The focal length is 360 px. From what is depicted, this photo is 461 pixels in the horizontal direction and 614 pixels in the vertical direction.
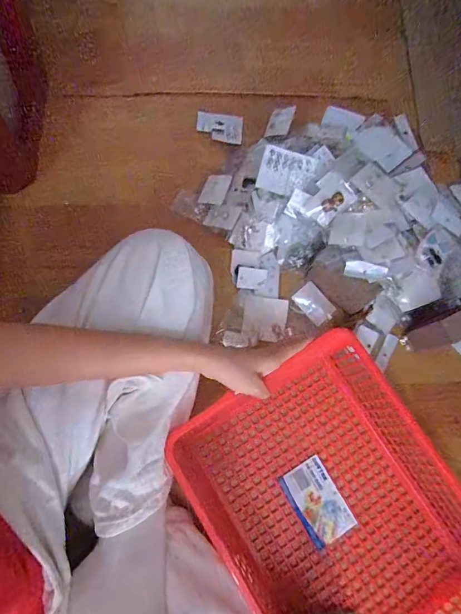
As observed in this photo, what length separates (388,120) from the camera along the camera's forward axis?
67.1cm

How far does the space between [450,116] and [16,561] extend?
0.955 metres

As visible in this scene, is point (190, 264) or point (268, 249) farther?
point (268, 249)

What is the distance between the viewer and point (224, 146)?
673 millimetres

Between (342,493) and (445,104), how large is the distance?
28.30 inches

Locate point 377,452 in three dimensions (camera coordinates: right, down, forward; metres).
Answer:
(0.221, 0.220, 0.548)

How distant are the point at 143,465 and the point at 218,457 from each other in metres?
0.144

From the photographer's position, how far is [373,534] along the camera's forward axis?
20.62 inches

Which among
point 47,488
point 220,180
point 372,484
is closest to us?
point 47,488

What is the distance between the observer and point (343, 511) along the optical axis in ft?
1.714

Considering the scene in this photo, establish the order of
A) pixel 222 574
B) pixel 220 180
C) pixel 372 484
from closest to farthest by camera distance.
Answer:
pixel 222 574 < pixel 372 484 < pixel 220 180

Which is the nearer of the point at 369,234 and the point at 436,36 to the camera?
the point at 369,234

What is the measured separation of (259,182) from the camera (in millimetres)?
595

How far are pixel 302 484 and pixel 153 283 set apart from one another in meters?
0.365

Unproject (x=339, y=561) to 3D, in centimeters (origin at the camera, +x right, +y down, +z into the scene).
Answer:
(15.3, 35.8, 51.1)

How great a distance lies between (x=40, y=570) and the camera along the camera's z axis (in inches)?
15.17

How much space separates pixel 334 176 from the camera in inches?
22.03

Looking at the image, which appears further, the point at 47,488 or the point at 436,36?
the point at 436,36

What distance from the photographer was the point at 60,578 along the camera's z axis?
1.275ft

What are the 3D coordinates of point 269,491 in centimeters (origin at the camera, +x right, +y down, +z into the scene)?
(5.6, 26.9, 52.9)

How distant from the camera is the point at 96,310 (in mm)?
413

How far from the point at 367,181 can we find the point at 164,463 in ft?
1.657

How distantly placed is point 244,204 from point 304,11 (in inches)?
13.68
